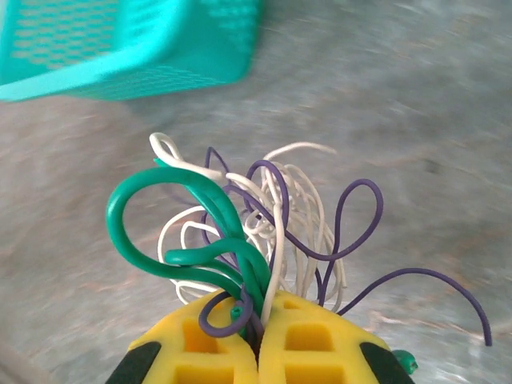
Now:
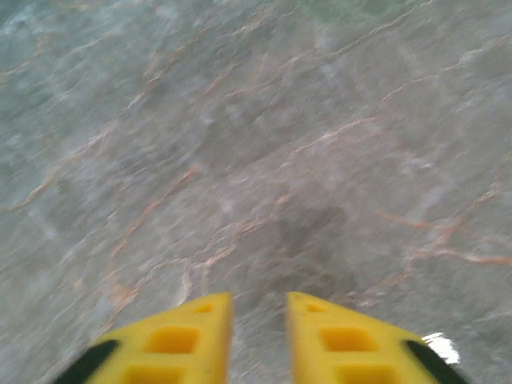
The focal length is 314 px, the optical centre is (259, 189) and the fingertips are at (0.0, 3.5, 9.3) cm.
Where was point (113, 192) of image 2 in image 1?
[487, 193]
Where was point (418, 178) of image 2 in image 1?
out of view
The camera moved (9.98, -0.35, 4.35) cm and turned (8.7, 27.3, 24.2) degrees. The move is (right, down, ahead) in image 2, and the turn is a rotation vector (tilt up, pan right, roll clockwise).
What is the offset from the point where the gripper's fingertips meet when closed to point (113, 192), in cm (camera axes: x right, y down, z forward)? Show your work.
In image 1: (487, 193)
Lens distortion: small
Corrected for the turn = (487, 193) rotated by (-8.7, -27.3, -24.2) degrees = (305, 186)
Parallax in x = 305 − 113 = 192 px
Pixels from centre = 305 − 259 = 46 px
Depth = (focal length × move right − pixels from centre × move ahead) / parallax = (314 × 9.98 − 46 × 4.35) / 192 = (3133.72 − 200.1) / 192 = 2933.62 / 192 = 15.3 cm
Right of the camera = (x − centre x) × depth / focal length = (113 − 259) × 15.3 / 314 = -7.1 cm
Down from the camera = (y − centre y) × depth / focal length = (192 − 189) × 15.3 / 314 = 0.1 cm
Offset = (right, down, depth) − fingertips = (-7.1, 0.1, 15.3) − (0.0, 3.5, 9.3) = (-7.1, -3.4, 6.0) cm
Between the fingers? no
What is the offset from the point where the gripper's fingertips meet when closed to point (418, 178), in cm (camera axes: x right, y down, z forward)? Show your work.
In image 1: out of view, so can't triangulate
Depth ≈ 13.0 cm
Right of the camera = (x − centre x) × depth / focal length = (418 − 259) × 13.0 / 314 = 6.6 cm
Down from the camera = (y − centre y) × depth / focal length = (178 − 189) × 13.0 / 314 = -0.5 cm
Offset = (right, down, depth) − fingertips = (6.6, -0.5, 13.0) − (0.0, 3.5, 9.3) = (6.6, -4.0, 3.7) cm
Between the fingers? no
